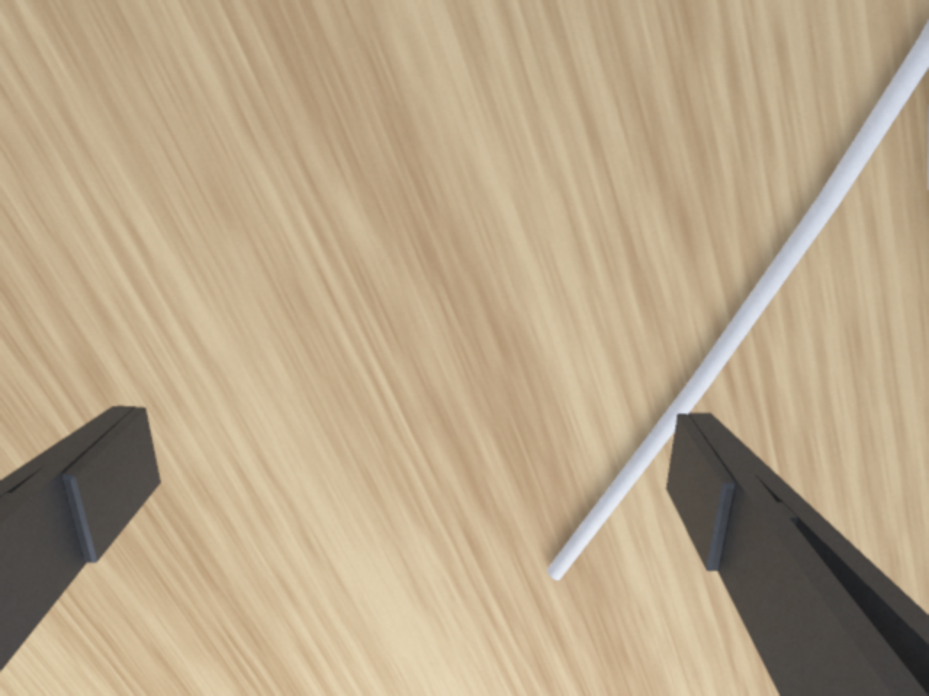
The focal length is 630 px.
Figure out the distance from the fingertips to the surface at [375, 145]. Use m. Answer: 0.088 metres
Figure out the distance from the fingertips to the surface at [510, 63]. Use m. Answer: 0.100 metres
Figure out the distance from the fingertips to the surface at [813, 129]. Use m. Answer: 0.128 metres
